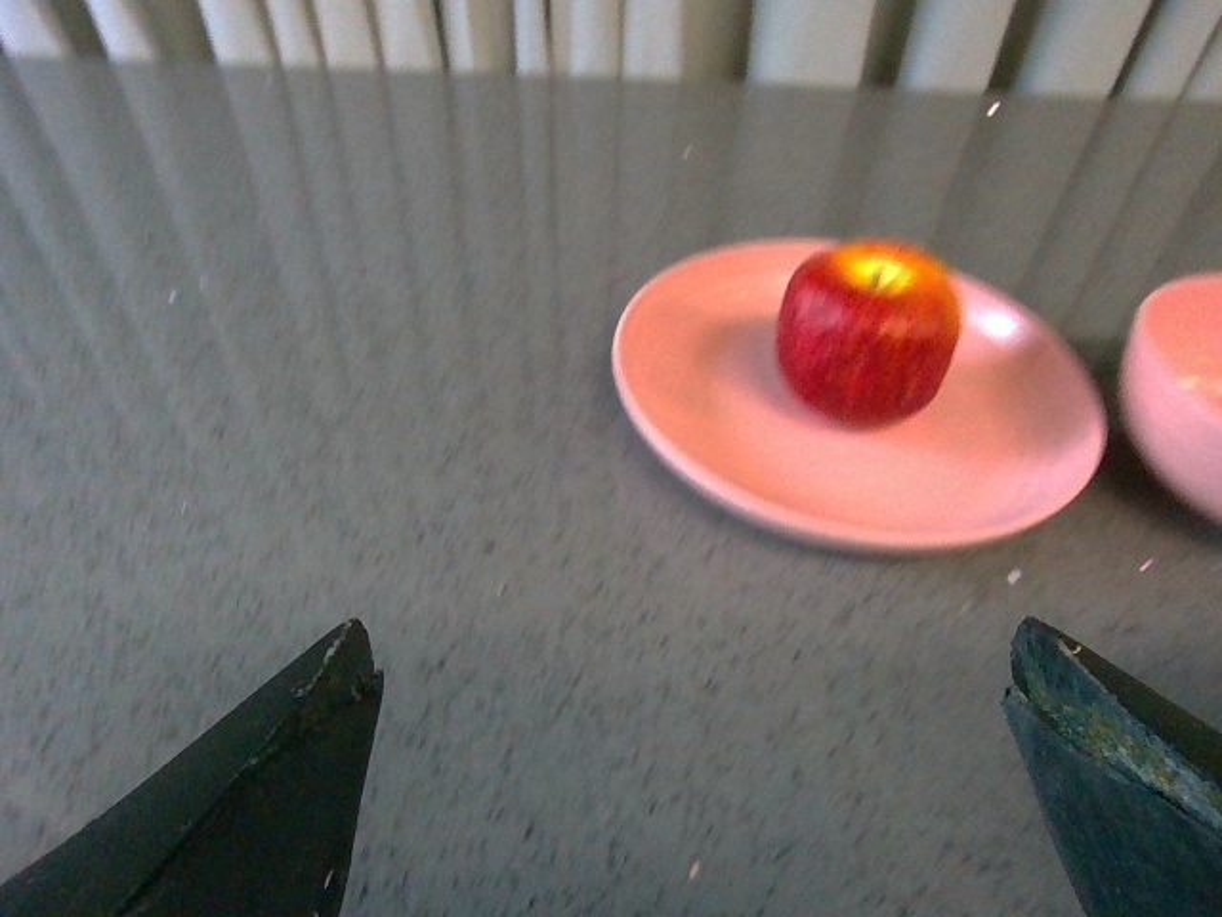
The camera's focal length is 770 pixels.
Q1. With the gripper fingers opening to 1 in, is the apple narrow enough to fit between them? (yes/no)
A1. no

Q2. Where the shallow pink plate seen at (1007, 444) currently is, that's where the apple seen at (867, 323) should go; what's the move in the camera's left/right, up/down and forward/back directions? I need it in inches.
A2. 3 in right, 2 in down, 2 in forward

